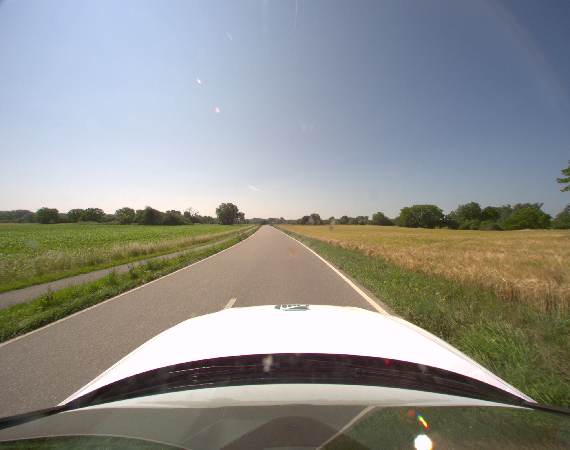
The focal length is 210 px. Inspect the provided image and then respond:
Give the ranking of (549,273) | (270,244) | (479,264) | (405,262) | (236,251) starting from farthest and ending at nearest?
1. (270,244)
2. (236,251)
3. (405,262)
4. (479,264)
5. (549,273)

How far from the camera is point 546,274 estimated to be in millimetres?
3718

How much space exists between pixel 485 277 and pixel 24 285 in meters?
12.5

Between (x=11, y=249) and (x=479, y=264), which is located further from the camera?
(x=11, y=249)

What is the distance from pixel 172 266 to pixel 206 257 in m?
2.79

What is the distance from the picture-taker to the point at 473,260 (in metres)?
6.30

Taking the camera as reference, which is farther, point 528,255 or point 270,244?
point 270,244

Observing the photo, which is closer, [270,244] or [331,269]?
[331,269]

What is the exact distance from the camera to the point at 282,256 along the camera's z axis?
1101cm

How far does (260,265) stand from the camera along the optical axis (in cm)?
834

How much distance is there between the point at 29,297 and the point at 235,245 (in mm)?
12641

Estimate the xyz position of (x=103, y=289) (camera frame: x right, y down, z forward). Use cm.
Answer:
(-472, 167, 544)

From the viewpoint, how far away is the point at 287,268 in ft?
25.5

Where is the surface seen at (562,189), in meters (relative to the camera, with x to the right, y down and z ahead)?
(28.40, -3.47, 22.13)

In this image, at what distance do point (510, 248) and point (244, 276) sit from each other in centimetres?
1318

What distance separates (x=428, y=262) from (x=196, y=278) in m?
7.15

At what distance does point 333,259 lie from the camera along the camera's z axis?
9.00 meters

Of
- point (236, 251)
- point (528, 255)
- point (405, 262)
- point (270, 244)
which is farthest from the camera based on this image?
point (270, 244)

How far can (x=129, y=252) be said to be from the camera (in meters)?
12.6

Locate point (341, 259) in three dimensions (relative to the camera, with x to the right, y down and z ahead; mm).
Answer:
(2021, 1357, 8227)

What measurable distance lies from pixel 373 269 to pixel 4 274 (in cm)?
1190

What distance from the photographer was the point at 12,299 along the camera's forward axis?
17.3ft

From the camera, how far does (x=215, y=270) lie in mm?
7671
